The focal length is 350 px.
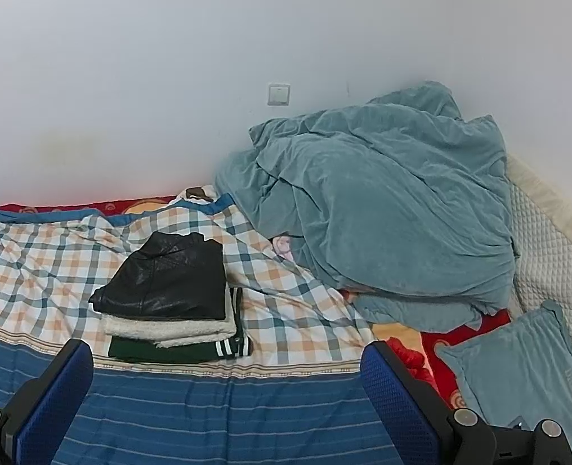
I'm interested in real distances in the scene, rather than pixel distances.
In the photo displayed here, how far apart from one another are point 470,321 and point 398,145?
517mm

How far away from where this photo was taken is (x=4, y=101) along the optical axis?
32.46 inches

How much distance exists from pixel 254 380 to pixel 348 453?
0.25m

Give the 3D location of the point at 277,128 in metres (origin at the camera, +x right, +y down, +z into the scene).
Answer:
(-0.019, -0.329, 1.102)

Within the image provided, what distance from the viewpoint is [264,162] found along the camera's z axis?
3.453 ft

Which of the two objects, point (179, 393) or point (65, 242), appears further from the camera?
point (65, 242)

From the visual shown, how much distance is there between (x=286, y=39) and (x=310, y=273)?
709 millimetres

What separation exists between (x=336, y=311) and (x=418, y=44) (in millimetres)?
956

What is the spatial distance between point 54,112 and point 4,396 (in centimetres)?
86.5

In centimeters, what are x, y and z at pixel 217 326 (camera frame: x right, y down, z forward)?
(-13.8, 19.1, 69.9)

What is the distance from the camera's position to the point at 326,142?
0.96 m

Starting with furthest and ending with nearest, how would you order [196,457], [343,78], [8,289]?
1. [343,78]
2. [8,289]
3. [196,457]

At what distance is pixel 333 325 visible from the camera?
2.708 feet

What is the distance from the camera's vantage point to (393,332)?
84.4 cm

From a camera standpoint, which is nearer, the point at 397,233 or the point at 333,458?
the point at 333,458

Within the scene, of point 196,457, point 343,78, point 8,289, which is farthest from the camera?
point 343,78

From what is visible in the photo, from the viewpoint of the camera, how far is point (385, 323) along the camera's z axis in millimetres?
862

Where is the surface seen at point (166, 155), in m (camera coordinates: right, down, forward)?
(-0.393, -0.264, 1.132)

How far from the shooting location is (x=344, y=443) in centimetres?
59.6

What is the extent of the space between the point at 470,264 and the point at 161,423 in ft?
2.55

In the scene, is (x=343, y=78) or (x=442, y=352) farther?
(x=343, y=78)

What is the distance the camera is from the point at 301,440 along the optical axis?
0.60m

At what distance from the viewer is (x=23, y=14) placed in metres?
0.68
